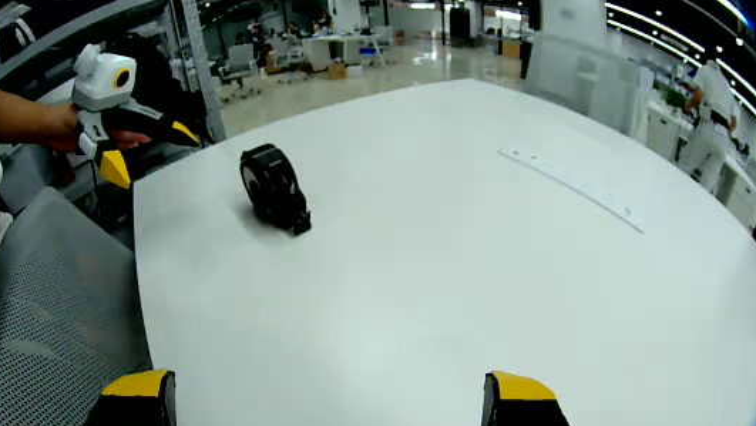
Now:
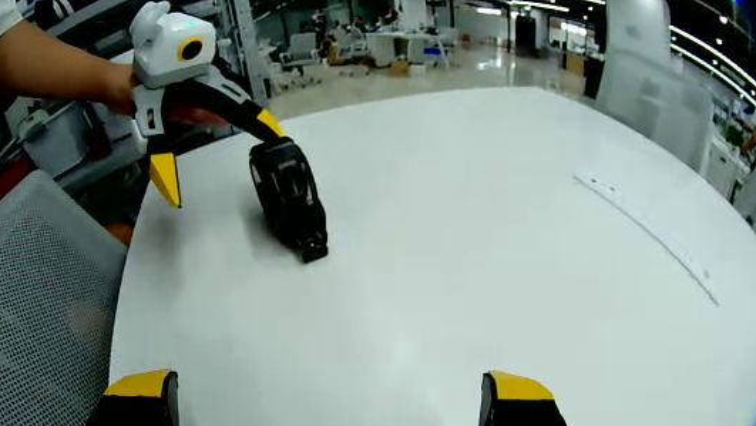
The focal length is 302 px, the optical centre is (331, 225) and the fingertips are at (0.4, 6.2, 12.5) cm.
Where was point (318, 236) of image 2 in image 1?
[302, 216]
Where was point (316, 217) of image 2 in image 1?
[299, 202]
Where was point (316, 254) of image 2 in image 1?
[302, 230]
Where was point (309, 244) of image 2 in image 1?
[297, 222]
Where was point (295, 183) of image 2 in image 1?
[284, 176]
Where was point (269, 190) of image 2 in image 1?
[262, 184]
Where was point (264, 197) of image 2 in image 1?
[254, 191]
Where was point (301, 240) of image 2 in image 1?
[289, 221]
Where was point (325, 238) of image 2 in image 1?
[308, 217]
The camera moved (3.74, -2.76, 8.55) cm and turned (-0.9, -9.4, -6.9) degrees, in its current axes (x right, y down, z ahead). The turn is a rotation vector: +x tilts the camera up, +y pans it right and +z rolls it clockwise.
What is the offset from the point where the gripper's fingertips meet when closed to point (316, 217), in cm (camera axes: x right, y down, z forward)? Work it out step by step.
Match in image 1: (299, 202)
Lens distortion: small
Without the rotation = (299, 202) rotated by (0.9, 9.4, 6.9) degrees = (352, 197)
Shift in x = 352 - 316 = 36 px
Pixels from centre = 352 - 331 = 21 px
Depth = (focal length · move right - pixels from centre · move ahead) / shift = (302 · 3.74 - 21 · 8.55) / 36 = (1129.48 - 179.55) / 36 = 949.93 / 36 = 26.4 cm
Right of the camera = (x - centre x) · depth / focal length = (316 - 331) · 26.4 / 302 = -1.3 cm
Down from the camera = (y - centre y) · depth / focal length = (217 - 225) · 26.4 / 302 = -0.7 cm
From the fingertips = (right, down, depth) - fingertips = (-1.3, -0.7, 26.4) - (0.4, 6.2, 12.5) = (-1.7, -6.9, 13.9) cm
Is that point where the fingertips would close? no
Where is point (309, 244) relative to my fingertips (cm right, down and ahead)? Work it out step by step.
Match in image 1: (297, 222)
Lens distortion: small
Without the rotation = (297, 222) rotated by (0.9, 9.4, 6.9) degrees = (347, 216)
Shift in x = 347 - 309 = 38 px
Pixels from centre = 347 - 331 = 16 px
Depth = (focal length · move right - pixels from centre · move ahead) / shift = (302 · 3.74 - 16 · 8.55) / 38 = (1129.48 - 136.8) / 38 = 992.68 / 38 = 26.1 cm
Right of the camera = (x - centre x) · depth / focal length = (309 - 331) · 26.1 / 302 = -1.9 cm
Down from the camera = (y - centre y) · depth / focal length = (244 - 225) · 26.1 / 302 = 1.6 cm
From the fingertips = (right, down, depth) - fingertips = (-1.9, 1.6, 26.1) - (0.4, 6.2, 12.5) = (-2.3, -4.6, 13.6) cm
Is that point where the fingertips would close? no
